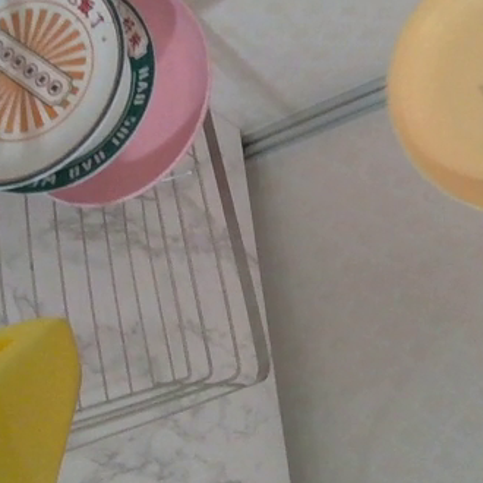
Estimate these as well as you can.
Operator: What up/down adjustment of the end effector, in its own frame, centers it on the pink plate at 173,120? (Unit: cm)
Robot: 12.5 cm down.
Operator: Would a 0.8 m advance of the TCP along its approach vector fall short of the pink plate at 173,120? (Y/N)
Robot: N.
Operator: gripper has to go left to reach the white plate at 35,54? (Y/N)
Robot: Y.
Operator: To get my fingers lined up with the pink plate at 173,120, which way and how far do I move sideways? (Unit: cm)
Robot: 10.2 cm left.
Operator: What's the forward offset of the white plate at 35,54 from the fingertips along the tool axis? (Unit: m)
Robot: 0.339 m.
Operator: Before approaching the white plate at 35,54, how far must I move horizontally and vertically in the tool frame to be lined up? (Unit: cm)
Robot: 19.3 cm left / 5.9 cm down.
